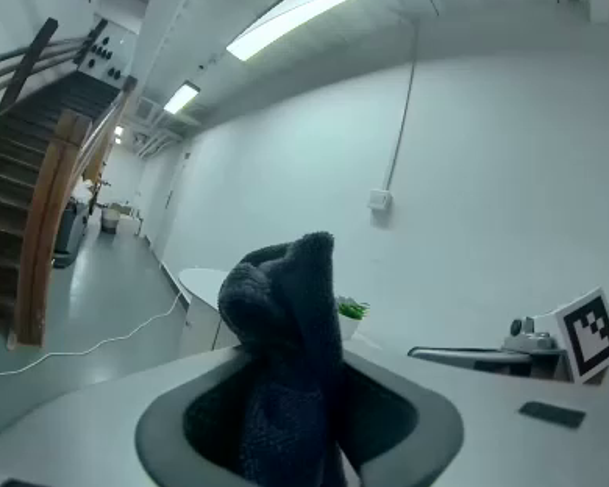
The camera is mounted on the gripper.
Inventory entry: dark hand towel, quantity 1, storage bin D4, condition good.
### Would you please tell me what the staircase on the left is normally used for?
Walking between floors.

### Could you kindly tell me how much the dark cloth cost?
Sorry, the photo can't show its price.

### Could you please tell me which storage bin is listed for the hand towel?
Storage bin D4.

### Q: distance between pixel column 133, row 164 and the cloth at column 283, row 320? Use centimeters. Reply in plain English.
608.8 cm or so.

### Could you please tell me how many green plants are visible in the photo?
There is one green plant visible.

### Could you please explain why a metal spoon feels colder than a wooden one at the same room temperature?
Metal conducts heat away from your hand faster than wood does.

